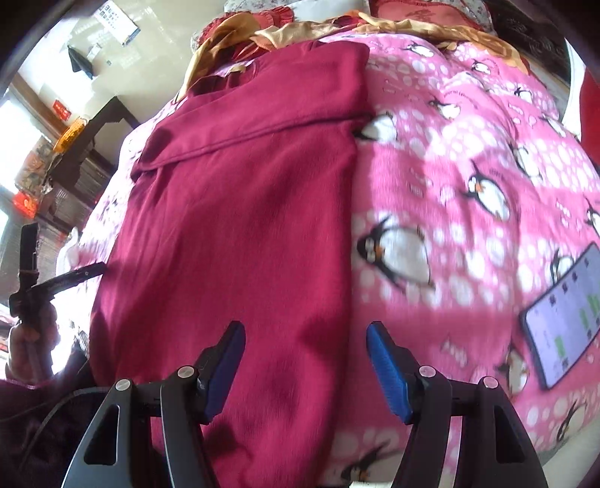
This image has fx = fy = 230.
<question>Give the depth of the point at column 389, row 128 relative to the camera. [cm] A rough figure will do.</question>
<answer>~18 centimeters</answer>
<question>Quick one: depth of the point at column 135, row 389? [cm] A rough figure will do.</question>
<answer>~6 centimeters</answer>
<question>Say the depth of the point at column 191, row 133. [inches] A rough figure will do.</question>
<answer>~11 inches</answer>
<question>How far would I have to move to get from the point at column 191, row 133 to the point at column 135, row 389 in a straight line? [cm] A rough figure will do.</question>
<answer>~34 centimeters</answer>
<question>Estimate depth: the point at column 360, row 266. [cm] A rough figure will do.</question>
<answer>~14 centimeters</answer>
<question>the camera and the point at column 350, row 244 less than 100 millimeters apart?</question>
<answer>no</answer>
